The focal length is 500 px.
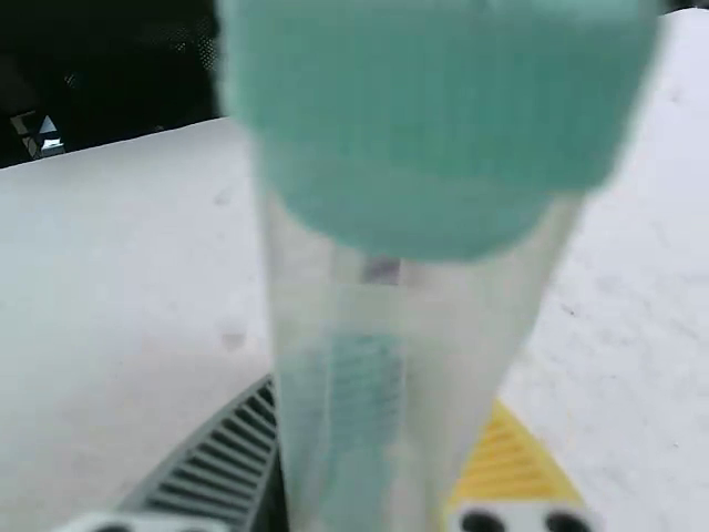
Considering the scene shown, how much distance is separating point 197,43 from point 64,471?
0.432 metres

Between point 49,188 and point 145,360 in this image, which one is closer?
point 145,360

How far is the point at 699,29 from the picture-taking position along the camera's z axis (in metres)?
0.557

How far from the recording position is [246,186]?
0.376 metres

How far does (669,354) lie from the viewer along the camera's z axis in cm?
26.1

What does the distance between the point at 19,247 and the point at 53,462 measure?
170 mm

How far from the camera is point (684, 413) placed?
238 mm

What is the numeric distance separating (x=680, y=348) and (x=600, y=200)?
0.409ft

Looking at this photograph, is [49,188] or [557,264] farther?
[49,188]

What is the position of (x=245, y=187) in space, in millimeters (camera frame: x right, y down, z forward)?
(-81, -58, 376)

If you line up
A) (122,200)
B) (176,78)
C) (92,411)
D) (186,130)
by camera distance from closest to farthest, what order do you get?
1. (92,411)
2. (122,200)
3. (186,130)
4. (176,78)

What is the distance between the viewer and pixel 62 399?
0.254 meters

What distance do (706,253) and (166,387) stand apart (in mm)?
328

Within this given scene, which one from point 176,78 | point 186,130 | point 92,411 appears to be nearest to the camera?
point 92,411

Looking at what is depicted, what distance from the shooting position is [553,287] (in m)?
0.295

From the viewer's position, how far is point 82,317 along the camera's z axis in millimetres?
292

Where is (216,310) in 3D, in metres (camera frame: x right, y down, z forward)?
(-0.080, 0.027, 0.291)

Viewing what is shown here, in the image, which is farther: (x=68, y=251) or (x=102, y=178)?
(x=102, y=178)

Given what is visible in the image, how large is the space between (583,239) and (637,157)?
114mm

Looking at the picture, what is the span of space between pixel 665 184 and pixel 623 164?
32 mm

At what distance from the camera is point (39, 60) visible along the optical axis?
0.499 metres

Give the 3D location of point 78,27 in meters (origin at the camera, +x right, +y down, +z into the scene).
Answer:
(-0.260, -0.224, 0.472)

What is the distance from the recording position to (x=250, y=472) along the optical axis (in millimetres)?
92
